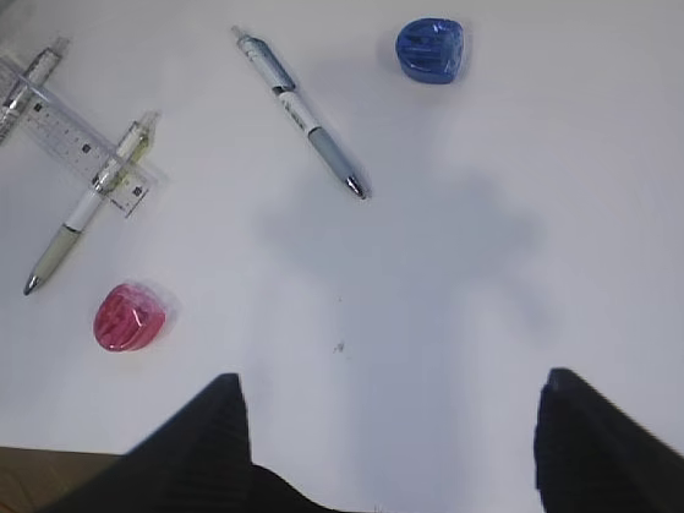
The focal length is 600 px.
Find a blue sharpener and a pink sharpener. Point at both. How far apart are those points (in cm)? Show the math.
Blue sharpener: pixel (428, 50), depth ≈ 37.5 cm
Pink sharpener: pixel (129, 317), depth ≈ 38.3 cm
Offset across the image ≈ 25.3 cm
Depth offset = 38.3 − 37.5 = 0.8 cm
Distance = √(offset across the image² + depth offset²) = √(25.3² + 0.8²) = 25.3 cm
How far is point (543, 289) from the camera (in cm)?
36.0
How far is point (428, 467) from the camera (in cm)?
36.0
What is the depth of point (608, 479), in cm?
8.6
